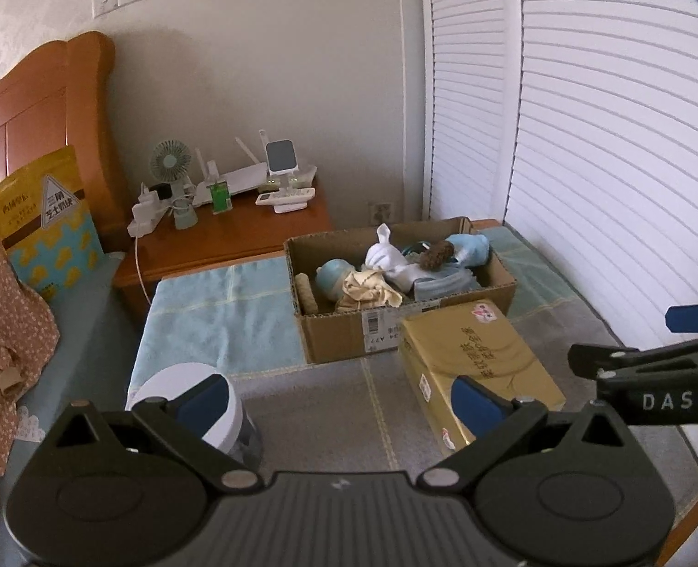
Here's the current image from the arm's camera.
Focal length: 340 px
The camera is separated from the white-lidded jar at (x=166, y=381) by 241 mm.
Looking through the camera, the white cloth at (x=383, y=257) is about 374 mm away.
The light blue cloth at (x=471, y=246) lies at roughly 349 mm from the camera.
